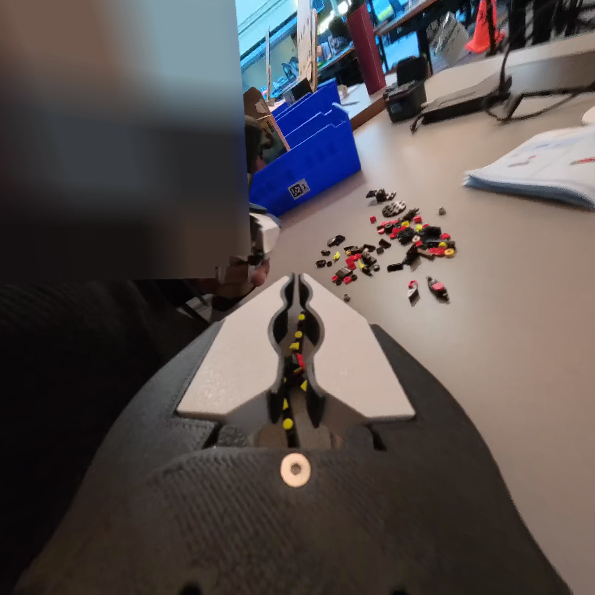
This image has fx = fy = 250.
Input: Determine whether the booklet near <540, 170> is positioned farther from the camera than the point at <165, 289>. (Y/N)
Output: N
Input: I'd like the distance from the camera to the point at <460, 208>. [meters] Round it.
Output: I'd say 0.28 m.
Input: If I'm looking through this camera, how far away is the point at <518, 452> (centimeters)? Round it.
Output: Roughly 13 cm from the viewpoint.
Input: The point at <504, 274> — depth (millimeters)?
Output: It's about 205 mm away.
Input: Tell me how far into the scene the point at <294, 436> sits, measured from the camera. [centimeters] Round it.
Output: 20 cm from the camera.
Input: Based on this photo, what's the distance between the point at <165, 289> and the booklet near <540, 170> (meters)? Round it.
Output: 0.47 m
